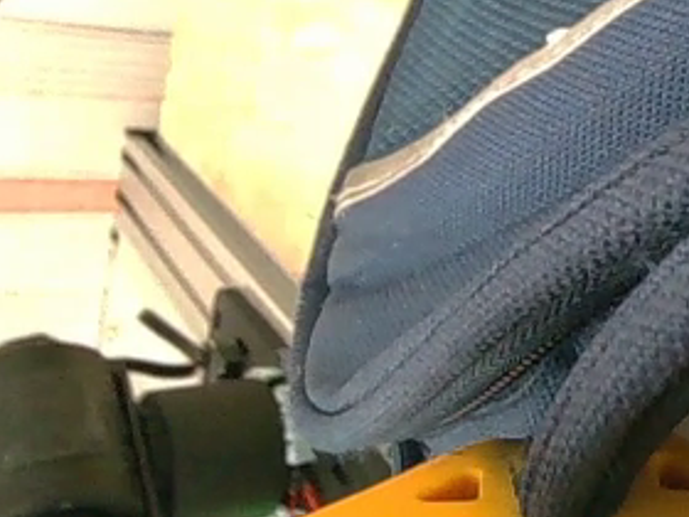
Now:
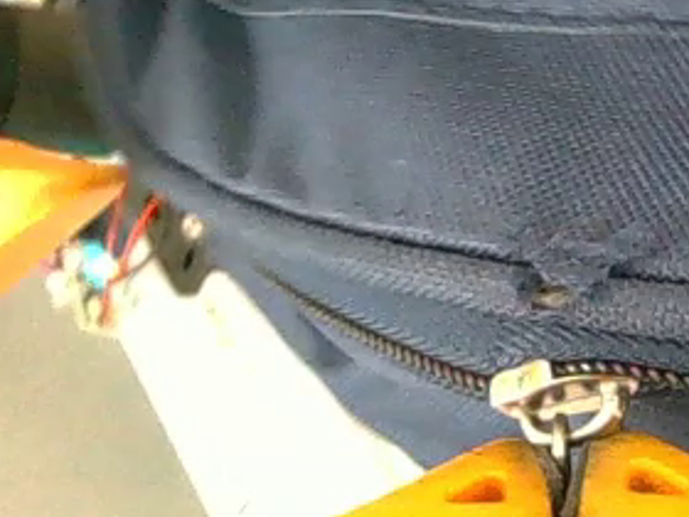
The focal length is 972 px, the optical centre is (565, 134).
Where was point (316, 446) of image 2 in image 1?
out of view
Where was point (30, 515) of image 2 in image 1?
out of view
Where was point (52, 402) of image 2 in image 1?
out of view
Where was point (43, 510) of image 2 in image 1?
out of view
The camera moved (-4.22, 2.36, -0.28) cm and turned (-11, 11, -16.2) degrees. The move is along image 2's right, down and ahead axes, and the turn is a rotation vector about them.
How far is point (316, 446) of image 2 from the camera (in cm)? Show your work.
Match in image 1: out of view, so can't triangulate
Depth ≈ 34.1 cm
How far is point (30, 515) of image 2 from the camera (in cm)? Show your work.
Match in image 1: out of view, so can't triangulate
Depth ≈ 46.1 cm
